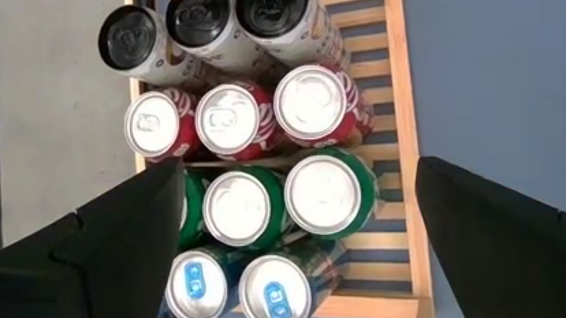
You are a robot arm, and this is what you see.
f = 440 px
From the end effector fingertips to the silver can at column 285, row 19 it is 21 centimetres.
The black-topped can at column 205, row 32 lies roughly 23 centimetres from the fingertips.
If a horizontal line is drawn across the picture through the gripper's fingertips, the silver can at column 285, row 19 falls above it.
